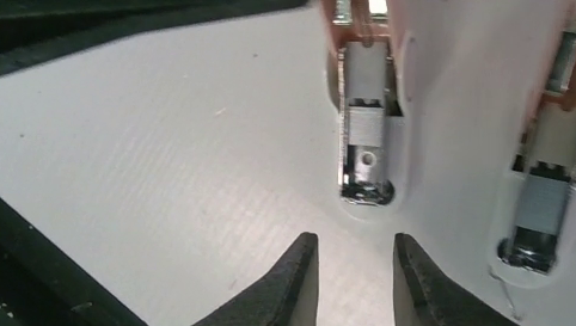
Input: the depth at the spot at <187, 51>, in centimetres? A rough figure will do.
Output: 21 centimetres.
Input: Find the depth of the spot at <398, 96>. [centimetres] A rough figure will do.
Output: 16 centimetres.
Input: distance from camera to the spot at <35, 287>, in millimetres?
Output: 255 millimetres.
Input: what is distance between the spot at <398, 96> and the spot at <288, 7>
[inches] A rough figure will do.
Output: 3 inches.
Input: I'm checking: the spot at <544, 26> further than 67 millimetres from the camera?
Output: Yes.
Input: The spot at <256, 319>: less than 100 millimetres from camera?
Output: Yes.
